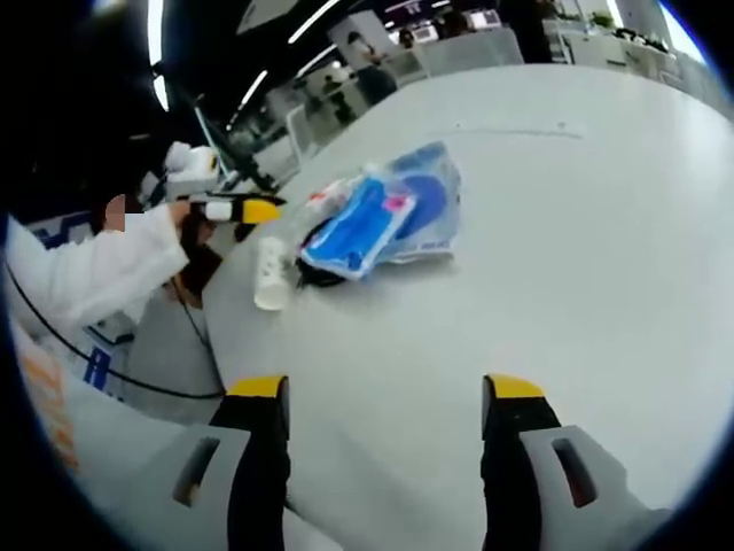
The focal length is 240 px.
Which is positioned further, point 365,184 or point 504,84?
point 504,84

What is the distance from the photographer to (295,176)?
68.7cm

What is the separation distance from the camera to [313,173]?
1.971ft

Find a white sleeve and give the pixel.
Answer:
[92, 276]

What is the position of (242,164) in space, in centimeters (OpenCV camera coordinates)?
(-43.5, -33.7, 64.3)

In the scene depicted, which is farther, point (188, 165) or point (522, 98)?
point (522, 98)

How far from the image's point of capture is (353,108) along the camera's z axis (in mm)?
3457

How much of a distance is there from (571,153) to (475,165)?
141 mm

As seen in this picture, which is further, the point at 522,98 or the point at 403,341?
the point at 522,98

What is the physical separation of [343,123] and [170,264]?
4.37 m

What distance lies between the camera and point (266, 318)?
1.041ft

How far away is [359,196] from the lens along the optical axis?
0.878 ft

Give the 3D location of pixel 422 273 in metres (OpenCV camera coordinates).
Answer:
(0.043, 0.004, 0.229)

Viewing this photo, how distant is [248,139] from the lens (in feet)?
12.44

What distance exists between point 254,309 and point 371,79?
3452 millimetres

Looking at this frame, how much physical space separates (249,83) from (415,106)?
4.78 m

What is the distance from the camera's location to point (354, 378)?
0.20 m

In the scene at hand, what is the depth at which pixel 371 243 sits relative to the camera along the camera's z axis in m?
0.24
